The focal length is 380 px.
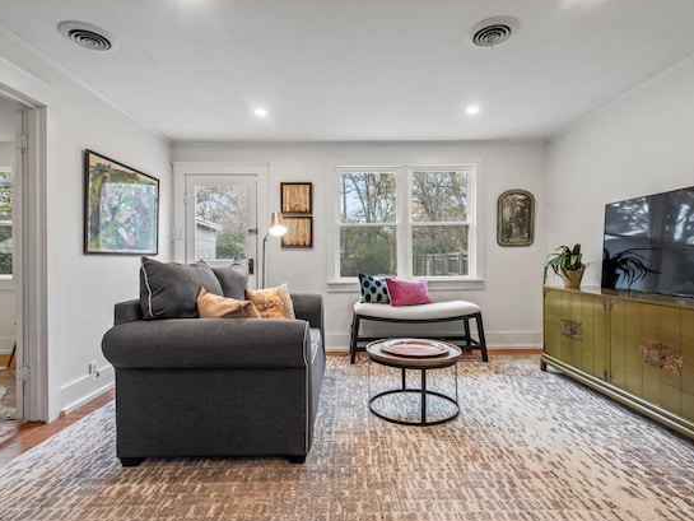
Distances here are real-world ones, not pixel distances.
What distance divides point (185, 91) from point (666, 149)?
3.61 metres

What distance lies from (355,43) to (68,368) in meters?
2.89

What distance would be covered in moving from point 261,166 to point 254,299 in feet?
6.72

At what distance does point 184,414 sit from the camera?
6.03 ft

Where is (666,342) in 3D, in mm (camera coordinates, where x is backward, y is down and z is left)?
(-2179, 471, -1848)

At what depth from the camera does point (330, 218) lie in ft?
14.1

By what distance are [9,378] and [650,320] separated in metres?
4.92

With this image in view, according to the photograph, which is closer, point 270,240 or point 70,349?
point 70,349

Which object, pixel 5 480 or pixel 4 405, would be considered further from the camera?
pixel 4 405

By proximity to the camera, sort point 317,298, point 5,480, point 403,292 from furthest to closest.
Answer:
point 403,292 → point 317,298 → point 5,480

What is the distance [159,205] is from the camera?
3.95 meters

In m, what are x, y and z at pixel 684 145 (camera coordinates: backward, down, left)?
(-2.57, -0.78, -2.31)

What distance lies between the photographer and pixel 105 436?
2222mm

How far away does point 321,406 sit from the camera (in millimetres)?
2605

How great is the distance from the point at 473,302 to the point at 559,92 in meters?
2.24

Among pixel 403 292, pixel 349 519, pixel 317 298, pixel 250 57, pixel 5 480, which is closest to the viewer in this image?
pixel 349 519

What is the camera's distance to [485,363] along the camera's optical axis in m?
3.68

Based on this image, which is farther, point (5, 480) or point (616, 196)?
point (616, 196)

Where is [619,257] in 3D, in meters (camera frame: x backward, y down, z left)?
(-3.00, -0.02, -2.17)

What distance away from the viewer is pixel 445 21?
2085 millimetres

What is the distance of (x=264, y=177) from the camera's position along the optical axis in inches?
168

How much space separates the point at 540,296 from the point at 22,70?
15.9 feet

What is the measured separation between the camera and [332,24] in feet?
6.93
